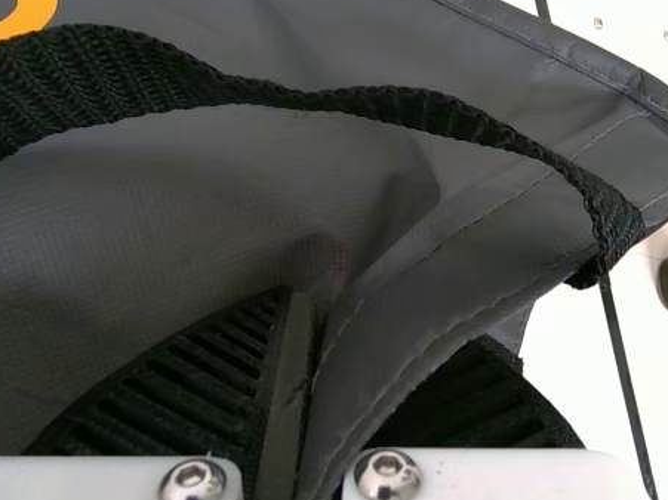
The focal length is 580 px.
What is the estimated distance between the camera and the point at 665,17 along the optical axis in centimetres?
65.6

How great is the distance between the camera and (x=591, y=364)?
1.644 ft

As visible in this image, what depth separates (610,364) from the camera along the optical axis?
1.689ft

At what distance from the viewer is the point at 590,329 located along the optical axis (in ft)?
1.667

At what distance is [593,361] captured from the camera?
50.3 centimetres
